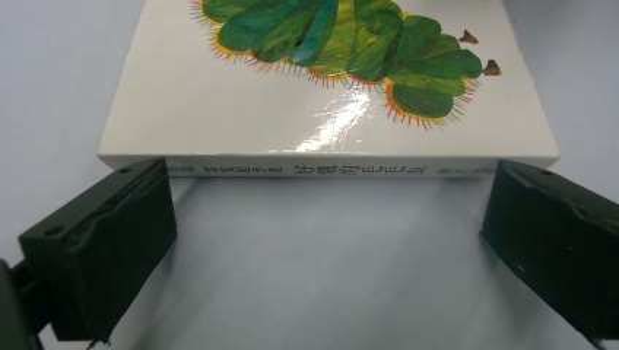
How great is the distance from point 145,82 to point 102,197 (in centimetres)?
4.2

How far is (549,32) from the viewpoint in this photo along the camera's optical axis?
130mm

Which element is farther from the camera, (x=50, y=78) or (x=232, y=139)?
(x=50, y=78)

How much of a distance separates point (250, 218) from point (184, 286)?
27 millimetres

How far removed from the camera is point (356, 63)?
0.297 feet

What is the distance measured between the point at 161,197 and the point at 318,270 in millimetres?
48

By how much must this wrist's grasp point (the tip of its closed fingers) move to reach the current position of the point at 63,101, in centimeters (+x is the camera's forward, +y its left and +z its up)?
(0.3, 9.9, 2.9)

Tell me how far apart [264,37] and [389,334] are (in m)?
0.09

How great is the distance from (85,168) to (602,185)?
0.17m

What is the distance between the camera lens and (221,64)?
90mm

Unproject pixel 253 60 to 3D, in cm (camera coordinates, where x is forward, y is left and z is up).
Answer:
(9.1, 1.6, 3.3)

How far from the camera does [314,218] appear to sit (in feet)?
0.32

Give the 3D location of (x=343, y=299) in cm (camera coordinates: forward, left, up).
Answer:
(9.0, -1.0, -3.5)

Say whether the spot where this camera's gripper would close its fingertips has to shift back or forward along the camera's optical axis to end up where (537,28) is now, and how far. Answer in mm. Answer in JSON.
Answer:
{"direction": "forward", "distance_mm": 20}

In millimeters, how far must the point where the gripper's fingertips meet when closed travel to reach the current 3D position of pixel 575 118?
90

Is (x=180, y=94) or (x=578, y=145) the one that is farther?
(x=578, y=145)

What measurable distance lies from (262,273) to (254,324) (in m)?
0.01

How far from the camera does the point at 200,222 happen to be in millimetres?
98

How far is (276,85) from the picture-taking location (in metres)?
0.09

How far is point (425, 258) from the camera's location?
0.310 ft

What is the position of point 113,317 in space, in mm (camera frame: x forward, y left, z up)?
(62, 39, -28)

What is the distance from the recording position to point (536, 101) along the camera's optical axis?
0.09m

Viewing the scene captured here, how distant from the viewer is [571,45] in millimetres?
128

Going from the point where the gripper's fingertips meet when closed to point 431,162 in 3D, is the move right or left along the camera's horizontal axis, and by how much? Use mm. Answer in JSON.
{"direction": "right", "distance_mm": 22}
